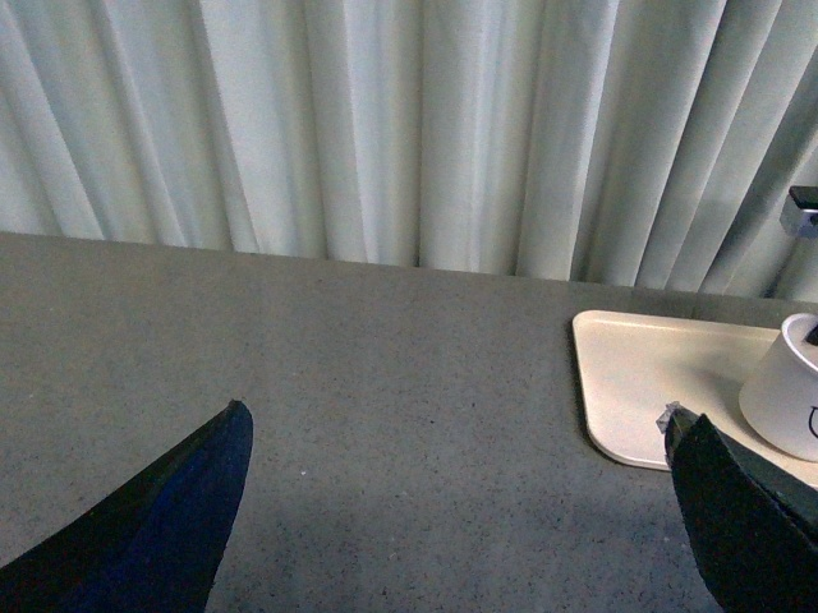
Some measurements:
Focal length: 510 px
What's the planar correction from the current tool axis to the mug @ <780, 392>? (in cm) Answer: The gripper should go 28.9 cm right and 18.8 cm down.
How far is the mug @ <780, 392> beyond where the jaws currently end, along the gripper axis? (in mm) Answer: 241 mm along the approach axis.
